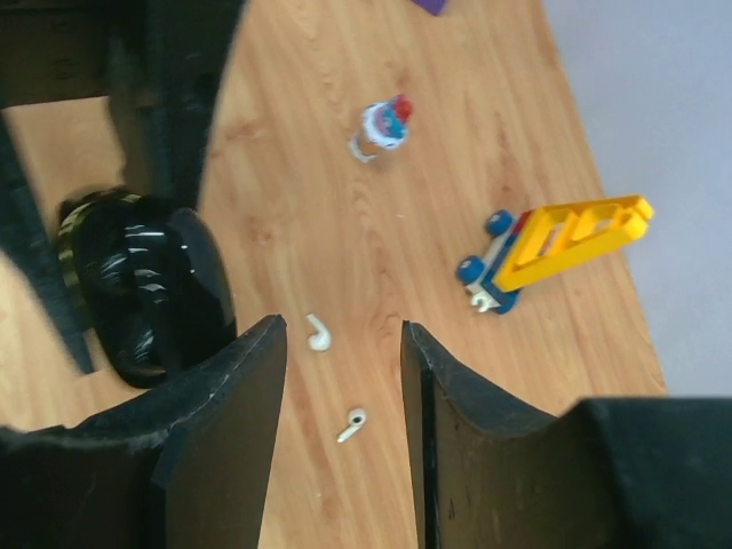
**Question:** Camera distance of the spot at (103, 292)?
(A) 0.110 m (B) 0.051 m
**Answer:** A

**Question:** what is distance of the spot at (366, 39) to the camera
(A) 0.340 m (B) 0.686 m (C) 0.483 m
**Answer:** C

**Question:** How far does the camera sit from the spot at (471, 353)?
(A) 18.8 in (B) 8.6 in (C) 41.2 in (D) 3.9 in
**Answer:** A

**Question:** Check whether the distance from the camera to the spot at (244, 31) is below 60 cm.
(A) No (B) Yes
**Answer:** B

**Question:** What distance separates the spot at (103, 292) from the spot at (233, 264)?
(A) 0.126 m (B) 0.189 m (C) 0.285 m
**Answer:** C

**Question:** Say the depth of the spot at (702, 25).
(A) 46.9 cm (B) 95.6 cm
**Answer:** A

